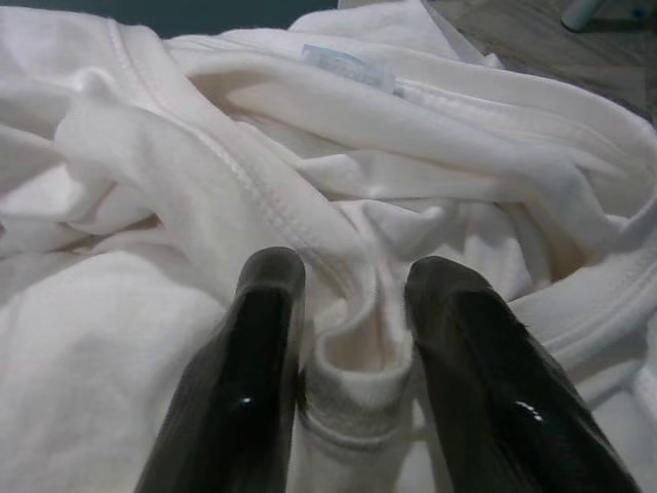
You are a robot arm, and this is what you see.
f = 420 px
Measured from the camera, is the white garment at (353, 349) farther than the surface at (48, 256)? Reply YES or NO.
NO
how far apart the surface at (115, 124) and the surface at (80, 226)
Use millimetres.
About 30mm apart.
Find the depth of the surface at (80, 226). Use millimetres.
I'd say 116mm.
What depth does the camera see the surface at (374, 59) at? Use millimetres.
Around 137mm.
